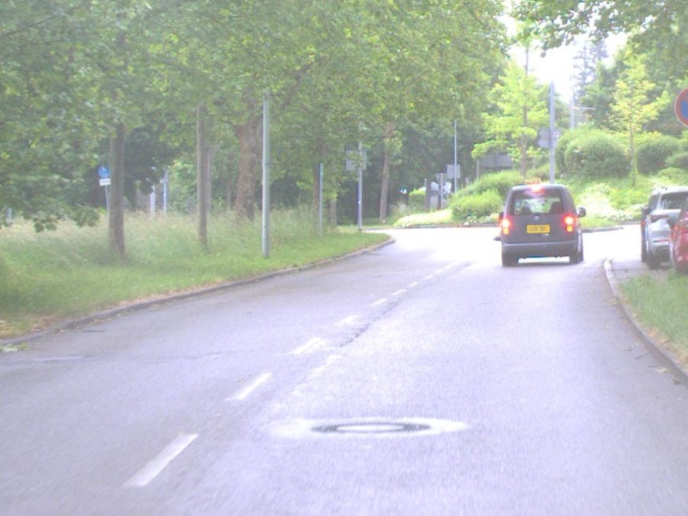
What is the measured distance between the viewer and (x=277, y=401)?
19.3 m

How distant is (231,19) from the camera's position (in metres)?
51.6

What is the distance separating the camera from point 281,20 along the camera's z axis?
167 ft

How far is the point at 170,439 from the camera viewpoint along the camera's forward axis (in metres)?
17.0

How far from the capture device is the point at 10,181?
1386 inches

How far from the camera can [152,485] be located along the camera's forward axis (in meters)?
14.1

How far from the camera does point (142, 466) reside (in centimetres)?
1523

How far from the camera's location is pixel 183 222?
216ft

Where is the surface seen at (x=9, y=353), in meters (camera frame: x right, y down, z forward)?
(-3.35, 0.96, 26.82)

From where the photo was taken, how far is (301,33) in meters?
53.7
